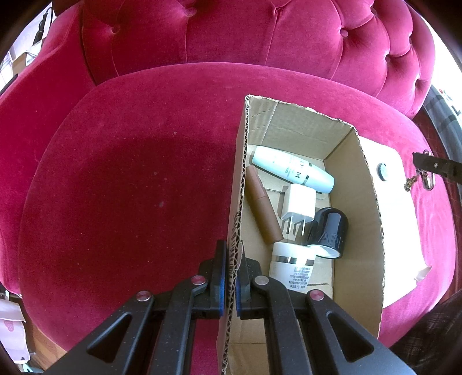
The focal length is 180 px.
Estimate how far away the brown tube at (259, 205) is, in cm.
15.5
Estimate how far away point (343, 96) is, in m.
0.279
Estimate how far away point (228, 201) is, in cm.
17.4
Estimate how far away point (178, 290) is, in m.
0.073
